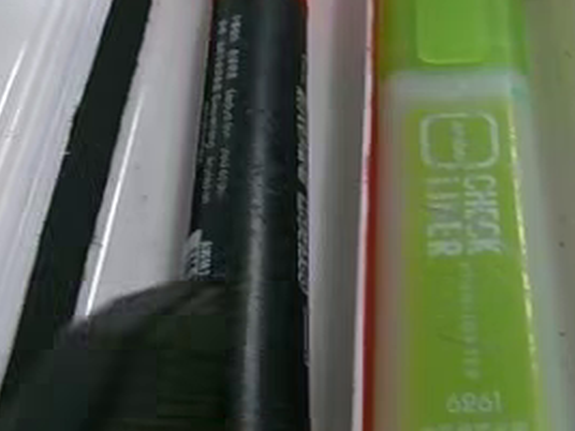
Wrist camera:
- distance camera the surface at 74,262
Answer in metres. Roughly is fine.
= 0.14
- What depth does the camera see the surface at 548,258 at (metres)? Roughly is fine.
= 0.13
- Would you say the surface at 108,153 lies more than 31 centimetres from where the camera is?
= no
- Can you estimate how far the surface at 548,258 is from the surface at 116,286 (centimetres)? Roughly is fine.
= 7
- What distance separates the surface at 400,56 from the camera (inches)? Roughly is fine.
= 6
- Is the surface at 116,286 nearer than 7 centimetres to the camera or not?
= no
